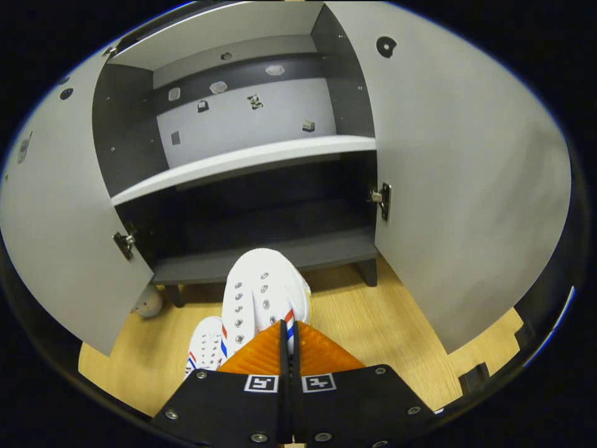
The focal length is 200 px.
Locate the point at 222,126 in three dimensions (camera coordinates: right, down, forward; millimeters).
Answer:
(-198, -299, 441)

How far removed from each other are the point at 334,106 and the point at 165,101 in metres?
0.478

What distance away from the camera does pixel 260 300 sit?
0.148m

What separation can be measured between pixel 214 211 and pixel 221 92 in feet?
1.306

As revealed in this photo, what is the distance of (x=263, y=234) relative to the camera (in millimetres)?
426

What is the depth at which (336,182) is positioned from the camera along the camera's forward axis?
0.544 meters

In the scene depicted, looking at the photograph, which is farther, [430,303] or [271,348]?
[430,303]

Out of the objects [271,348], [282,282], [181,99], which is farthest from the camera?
[181,99]

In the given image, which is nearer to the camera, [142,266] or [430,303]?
[430,303]

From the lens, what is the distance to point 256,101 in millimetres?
416

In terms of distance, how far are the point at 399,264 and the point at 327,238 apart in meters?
0.159

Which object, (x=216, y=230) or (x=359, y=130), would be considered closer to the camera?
(x=359, y=130)

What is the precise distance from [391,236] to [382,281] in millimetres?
197

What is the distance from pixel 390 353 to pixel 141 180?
26.03 inches

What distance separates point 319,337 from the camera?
0.335ft

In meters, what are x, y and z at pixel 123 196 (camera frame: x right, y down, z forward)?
(-0.298, -0.057, 0.234)

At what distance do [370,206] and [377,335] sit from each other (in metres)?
0.278

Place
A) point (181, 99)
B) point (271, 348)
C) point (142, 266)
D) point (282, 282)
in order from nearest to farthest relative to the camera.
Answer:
point (271, 348) → point (282, 282) → point (142, 266) → point (181, 99)

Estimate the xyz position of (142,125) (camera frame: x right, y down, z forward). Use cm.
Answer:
(-39.7, -29.8, 32.4)

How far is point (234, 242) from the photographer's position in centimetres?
41.0

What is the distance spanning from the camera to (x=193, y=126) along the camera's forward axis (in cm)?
42.3

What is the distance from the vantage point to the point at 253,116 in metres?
0.439

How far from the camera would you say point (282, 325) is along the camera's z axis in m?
0.118
